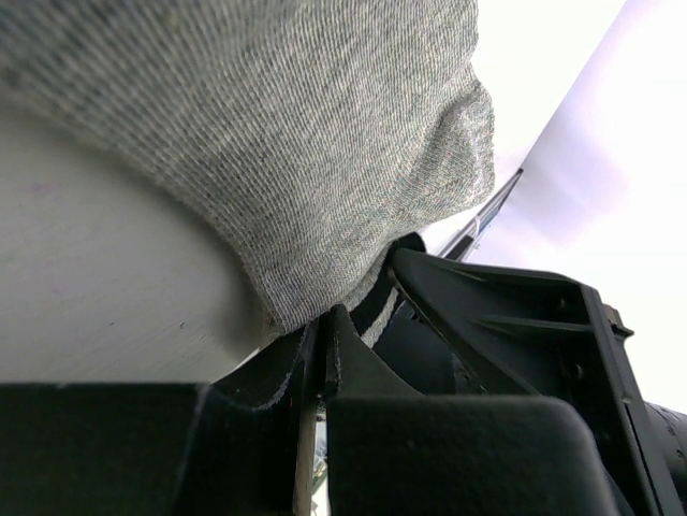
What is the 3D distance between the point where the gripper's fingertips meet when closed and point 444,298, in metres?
0.047

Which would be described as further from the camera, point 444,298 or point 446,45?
point 444,298

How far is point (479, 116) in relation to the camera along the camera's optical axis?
0.542ft

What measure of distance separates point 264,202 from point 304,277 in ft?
0.112

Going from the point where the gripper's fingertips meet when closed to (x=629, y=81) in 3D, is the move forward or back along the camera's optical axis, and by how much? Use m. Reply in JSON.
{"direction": "forward", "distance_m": 0.320}

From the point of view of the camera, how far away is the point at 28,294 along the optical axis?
2.14 inches

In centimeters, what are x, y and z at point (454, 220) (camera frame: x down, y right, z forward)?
(-3.3, 9.4, 35.1)

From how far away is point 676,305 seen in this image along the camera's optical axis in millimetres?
553

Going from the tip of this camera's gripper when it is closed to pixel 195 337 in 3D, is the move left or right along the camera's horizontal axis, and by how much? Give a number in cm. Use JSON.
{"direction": "left", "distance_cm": 2.9}

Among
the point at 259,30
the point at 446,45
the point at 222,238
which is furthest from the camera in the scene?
the point at 446,45

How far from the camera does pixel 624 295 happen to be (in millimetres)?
589

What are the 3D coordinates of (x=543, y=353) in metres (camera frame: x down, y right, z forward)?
(0.036, 0.078, 0.161)

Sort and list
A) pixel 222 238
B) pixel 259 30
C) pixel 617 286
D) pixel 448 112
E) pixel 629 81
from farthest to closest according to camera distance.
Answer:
pixel 617 286, pixel 629 81, pixel 448 112, pixel 222 238, pixel 259 30

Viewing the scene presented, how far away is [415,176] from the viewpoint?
146mm

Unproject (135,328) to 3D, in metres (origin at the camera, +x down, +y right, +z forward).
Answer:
(0.013, -0.039, 0.079)

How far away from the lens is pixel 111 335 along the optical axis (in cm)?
7.4

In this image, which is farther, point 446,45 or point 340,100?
point 446,45

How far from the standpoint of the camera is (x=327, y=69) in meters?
0.082

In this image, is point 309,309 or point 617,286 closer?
point 309,309

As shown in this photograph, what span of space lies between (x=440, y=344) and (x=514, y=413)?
0.182 m

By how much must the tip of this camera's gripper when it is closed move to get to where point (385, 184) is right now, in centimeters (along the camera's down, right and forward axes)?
(-4.2, 2.0, -1.7)

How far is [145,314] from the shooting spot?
7.8 centimetres

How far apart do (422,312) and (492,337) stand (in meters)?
0.027

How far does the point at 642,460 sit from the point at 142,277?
6.03 inches

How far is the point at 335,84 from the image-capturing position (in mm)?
86

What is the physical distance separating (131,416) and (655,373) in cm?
76.8

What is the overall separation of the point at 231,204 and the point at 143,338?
1.26 inches
